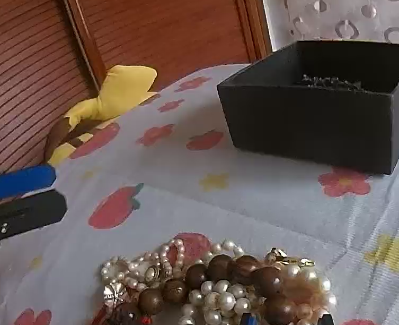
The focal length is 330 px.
Estimate the distance from the camera to the box at <323, 109>. Tell me briefly.
Answer:
Estimated at 18.8 cm.
I'd like to know which is nearer the camera: the surface at <218, 175> or the surface at <187, 253>. Tell me briefly.
Answer:
The surface at <187, 253> is the nearer one.
Which object lies further away from the lens, the surface at <235, 180> or the surface at <76, 160>? Tell me briefly.
Answer:
The surface at <76, 160> is further.
How far does the camera sit from the surface at <145, 115>? Tell me briefly.
Answer:
About 42.7 cm from the camera.
